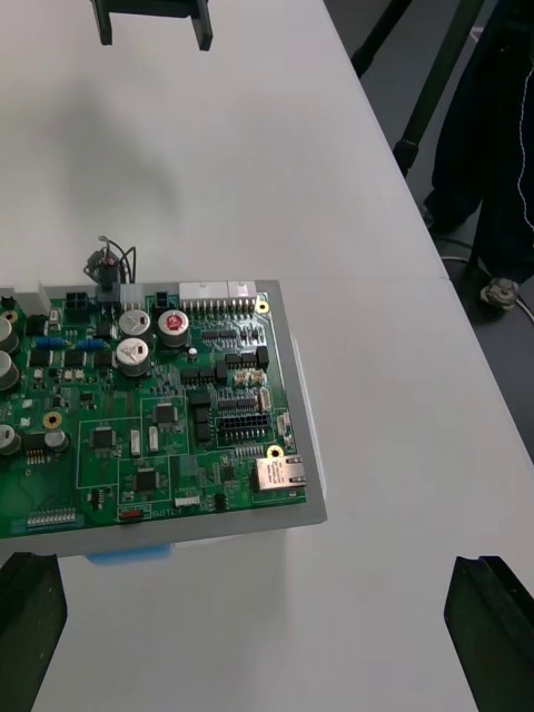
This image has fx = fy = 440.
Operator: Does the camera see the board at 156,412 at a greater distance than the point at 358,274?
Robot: no
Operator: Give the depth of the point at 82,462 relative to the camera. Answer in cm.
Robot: 22.5 cm
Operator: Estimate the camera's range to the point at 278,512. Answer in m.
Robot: 0.227 m
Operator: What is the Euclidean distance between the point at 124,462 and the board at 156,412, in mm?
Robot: 32 mm
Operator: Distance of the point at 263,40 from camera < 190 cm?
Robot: yes
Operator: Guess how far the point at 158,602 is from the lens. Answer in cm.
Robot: 32.2 cm
